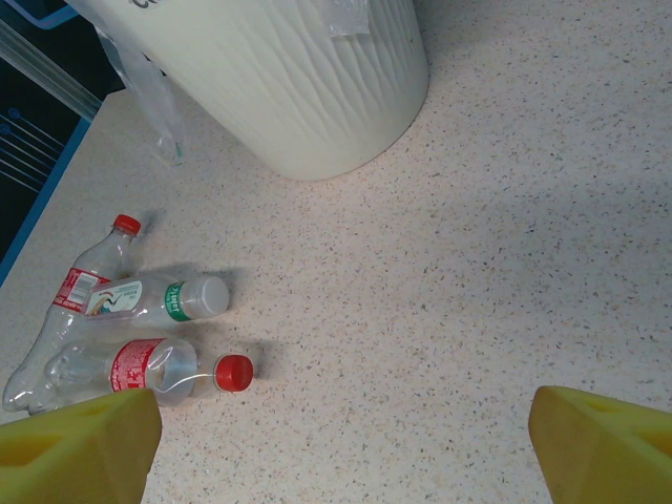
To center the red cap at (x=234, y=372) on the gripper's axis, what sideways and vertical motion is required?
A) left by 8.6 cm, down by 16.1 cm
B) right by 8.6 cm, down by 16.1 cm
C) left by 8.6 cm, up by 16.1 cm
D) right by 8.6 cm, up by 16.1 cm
A
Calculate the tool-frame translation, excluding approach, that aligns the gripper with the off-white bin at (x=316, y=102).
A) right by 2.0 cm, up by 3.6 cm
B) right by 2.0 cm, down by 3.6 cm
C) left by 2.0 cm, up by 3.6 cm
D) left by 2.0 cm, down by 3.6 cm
C
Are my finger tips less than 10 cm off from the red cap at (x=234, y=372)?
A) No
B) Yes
A
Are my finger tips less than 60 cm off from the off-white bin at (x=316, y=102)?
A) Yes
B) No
A
